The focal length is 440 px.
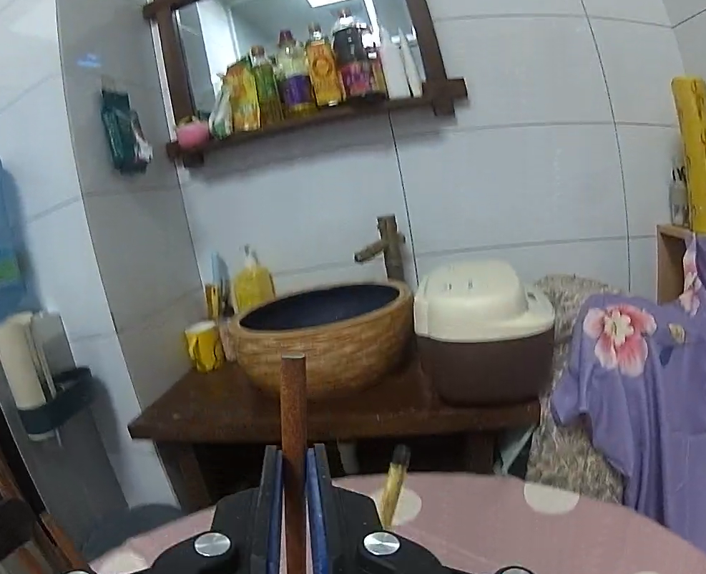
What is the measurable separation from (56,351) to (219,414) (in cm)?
41.6

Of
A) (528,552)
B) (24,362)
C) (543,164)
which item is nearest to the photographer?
(528,552)

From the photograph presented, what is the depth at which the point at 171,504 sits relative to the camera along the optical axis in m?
0.908

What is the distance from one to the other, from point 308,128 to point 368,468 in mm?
844

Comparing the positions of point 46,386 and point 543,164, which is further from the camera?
point 543,164

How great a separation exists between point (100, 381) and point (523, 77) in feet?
4.097

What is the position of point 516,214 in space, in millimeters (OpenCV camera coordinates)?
(414, -190, 1049)

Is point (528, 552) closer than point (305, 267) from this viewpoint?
Yes

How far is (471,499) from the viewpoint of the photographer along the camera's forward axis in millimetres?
462

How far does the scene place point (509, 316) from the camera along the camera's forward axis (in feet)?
2.042

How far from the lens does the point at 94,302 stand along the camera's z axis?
31.96 inches

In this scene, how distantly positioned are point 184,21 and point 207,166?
46.7 centimetres

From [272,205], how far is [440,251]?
44.6 centimetres

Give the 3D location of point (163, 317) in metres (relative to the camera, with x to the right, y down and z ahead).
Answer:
(-0.458, 0.067, 0.996)

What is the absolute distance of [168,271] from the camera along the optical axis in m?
1.044

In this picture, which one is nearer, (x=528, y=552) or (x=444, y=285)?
(x=528, y=552)

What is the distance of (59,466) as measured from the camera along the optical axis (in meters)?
0.742

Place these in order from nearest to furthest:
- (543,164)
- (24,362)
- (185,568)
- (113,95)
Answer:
(185,568), (24,362), (113,95), (543,164)

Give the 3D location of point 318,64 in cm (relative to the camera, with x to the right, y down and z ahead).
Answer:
(-6.5, -53.2, 94.9)

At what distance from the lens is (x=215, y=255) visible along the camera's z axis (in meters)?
1.178

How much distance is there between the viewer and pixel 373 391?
0.789 meters

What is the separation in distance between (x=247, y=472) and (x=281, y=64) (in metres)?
1.000

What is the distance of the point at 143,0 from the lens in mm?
1011
